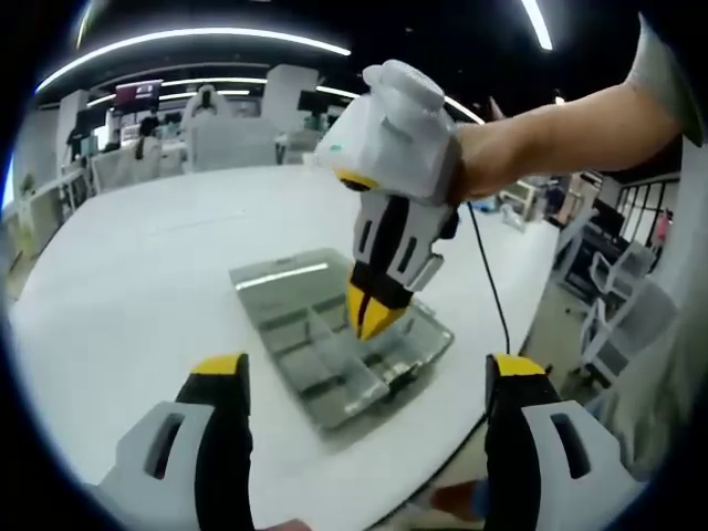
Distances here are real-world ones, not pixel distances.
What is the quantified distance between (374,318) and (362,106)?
0.494 ft

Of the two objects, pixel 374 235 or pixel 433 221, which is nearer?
pixel 433 221

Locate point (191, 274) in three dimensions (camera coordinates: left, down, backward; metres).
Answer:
(0.265, 0.028, -0.291)

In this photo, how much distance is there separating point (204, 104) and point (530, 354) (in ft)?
10.242

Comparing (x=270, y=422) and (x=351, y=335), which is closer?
(x=270, y=422)

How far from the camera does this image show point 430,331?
9.62 inches

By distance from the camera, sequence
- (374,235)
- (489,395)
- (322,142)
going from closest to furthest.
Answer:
(489,395) < (322,142) < (374,235)

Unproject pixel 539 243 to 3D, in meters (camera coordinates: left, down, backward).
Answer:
(-0.717, -0.053, -0.768)

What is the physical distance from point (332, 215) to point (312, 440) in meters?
0.505

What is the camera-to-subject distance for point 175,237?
36.5 cm

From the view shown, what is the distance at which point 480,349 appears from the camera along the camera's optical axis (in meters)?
0.271

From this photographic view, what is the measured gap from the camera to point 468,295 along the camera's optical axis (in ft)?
1.231

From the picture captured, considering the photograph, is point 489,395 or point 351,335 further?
point 351,335

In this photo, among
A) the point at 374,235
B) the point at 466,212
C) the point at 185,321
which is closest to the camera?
the point at 374,235

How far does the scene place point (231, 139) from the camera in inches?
39.38

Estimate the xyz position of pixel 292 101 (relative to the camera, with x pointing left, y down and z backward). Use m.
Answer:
(1.367, -2.975, -3.641)

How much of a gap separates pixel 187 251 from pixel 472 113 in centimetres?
561.5

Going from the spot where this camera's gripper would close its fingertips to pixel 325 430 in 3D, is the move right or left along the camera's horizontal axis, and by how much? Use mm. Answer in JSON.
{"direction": "left", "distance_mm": 31}

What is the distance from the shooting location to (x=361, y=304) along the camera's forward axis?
19.5 cm

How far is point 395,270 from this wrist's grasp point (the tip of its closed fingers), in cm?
6.7

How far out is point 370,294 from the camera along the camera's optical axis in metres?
0.194

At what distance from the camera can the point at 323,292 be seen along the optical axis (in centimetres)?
30.7

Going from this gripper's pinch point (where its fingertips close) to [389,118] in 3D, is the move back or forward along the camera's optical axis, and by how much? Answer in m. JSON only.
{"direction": "back", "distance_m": 0.027}

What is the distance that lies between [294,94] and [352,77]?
121.6 cm

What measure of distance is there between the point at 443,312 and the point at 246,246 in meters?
0.351

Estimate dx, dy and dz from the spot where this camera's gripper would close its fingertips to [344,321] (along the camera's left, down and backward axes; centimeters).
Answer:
(2.1, 2.7, -15.2)

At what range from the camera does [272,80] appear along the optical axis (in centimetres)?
332.2
